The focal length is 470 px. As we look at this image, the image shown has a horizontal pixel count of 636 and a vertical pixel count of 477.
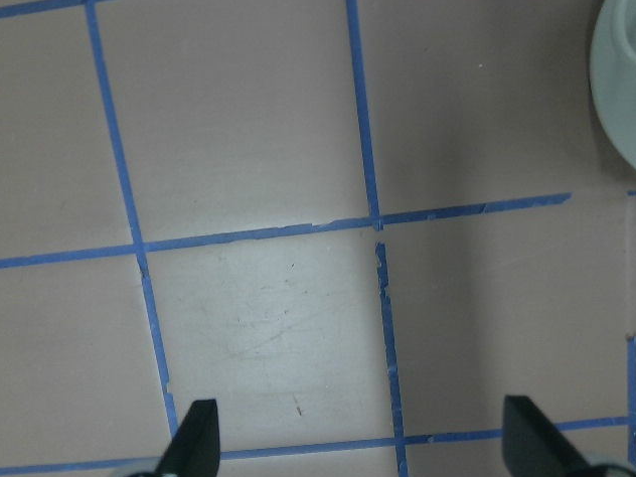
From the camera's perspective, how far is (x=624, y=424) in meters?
0.50

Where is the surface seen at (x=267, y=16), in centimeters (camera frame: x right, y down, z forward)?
(-5.0, -21.8, 45.8)

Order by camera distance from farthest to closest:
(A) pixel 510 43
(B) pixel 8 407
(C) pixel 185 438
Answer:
1. (B) pixel 8 407
2. (A) pixel 510 43
3. (C) pixel 185 438

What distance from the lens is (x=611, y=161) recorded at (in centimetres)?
46.3

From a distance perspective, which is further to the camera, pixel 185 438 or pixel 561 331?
pixel 561 331

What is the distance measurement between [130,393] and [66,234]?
18.8 cm

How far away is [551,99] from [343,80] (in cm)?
20.7

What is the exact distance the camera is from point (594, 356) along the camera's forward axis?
49.4 cm

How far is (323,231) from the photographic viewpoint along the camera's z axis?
0.49m

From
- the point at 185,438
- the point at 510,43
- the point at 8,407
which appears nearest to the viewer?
the point at 185,438

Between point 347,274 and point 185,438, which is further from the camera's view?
point 347,274

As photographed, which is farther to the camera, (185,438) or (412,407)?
(412,407)

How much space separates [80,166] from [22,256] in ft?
0.39

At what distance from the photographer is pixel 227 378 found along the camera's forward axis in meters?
0.51

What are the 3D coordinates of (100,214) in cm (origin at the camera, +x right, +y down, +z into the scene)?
(-23.0, -2.5, 49.3)

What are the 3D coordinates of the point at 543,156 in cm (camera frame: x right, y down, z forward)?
(22.8, -8.3, 46.7)

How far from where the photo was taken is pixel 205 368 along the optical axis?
1.680 ft

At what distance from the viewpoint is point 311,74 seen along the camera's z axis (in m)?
0.47

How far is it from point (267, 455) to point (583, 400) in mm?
352

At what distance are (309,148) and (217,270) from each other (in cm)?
16.1

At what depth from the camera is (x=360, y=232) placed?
486 millimetres

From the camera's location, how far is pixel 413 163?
1.555ft

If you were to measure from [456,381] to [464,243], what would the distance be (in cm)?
15.2
